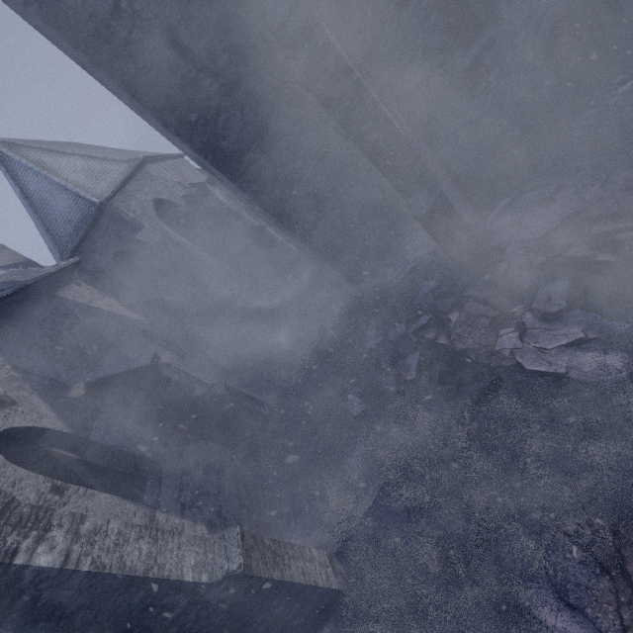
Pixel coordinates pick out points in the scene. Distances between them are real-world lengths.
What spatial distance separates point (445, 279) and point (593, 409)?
3.42 m

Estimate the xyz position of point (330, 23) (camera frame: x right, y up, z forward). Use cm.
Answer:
(20, 417, 450)

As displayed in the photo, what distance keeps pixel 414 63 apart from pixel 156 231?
411 inches

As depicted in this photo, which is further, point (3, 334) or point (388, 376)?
point (3, 334)

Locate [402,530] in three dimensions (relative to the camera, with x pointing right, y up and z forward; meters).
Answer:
(1.34, -3.35, 4.95)

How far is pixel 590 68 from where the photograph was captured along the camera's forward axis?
6766 mm

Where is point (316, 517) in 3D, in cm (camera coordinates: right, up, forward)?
(1, -405, 638)

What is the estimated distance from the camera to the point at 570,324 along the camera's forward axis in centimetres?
438

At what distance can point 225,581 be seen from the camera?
161 inches

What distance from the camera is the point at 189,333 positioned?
1371 cm

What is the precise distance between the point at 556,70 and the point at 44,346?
42.9 ft

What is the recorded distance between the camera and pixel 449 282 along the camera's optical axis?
256 inches

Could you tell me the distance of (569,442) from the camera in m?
3.76

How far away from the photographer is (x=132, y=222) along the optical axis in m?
12.2

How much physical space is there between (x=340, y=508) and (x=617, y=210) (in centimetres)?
645

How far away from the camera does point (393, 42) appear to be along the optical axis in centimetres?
541

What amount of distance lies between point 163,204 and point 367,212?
926 cm

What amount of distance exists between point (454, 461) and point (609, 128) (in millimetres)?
6706

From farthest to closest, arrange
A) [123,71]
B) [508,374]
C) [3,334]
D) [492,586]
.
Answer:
[3,334] > [123,71] > [508,374] > [492,586]

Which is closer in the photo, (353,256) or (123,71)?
(123,71)

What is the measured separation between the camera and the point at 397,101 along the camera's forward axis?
5.75 meters

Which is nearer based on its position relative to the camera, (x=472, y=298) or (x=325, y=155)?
(x=472, y=298)

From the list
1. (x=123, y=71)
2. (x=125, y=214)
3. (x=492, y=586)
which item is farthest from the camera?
(x=125, y=214)
